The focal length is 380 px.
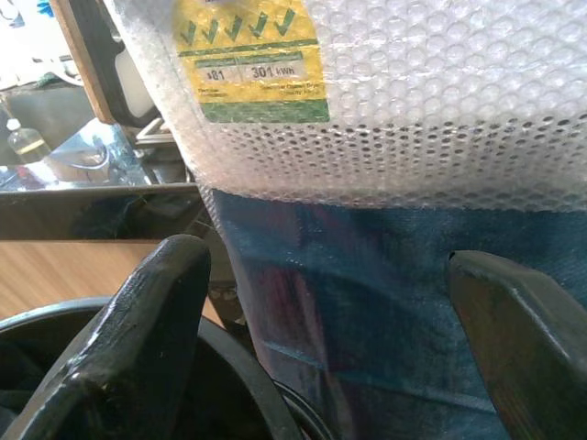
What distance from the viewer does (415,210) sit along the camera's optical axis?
23.9 centimetres

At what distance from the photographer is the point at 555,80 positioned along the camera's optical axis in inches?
6.42

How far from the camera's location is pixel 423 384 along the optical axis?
0.337 m

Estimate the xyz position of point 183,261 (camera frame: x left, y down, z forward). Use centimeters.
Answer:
(2.5, 0.9, 8.1)

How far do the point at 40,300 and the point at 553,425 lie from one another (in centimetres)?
84.8

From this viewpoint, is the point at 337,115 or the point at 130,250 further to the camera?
the point at 130,250

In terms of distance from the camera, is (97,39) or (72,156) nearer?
(97,39)

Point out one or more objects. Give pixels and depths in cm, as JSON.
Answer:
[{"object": "yellow energy label", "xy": [252, 55], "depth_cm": 19.1}]

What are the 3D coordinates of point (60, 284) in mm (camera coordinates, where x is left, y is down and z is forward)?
(419, 117, 656)

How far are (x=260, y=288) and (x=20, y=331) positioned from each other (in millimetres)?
190

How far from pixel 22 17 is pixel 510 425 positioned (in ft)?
3.766

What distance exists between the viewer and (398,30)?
0.163 meters

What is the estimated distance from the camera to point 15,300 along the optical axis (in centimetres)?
73.0

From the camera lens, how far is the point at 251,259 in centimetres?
34.3

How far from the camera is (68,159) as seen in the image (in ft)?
1.949

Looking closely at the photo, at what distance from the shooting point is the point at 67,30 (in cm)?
35.6

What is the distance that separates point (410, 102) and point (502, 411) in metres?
0.148

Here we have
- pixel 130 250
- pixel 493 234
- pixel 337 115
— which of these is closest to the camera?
pixel 337 115
